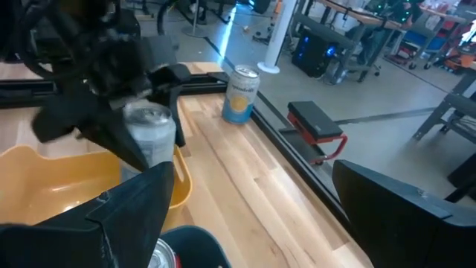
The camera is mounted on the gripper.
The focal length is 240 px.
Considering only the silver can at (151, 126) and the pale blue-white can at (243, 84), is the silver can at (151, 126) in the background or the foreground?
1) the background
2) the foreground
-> 2) the foreground
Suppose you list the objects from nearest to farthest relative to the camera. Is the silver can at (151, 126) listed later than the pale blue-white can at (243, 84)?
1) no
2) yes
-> 1) no
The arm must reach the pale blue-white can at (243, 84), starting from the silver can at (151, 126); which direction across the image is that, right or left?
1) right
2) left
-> 1) right
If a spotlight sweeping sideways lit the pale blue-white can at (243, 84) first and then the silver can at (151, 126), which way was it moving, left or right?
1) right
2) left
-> 2) left
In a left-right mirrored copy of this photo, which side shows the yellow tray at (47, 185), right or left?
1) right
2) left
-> 1) right
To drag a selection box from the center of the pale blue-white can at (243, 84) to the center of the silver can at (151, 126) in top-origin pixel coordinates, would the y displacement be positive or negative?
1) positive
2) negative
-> 1) positive
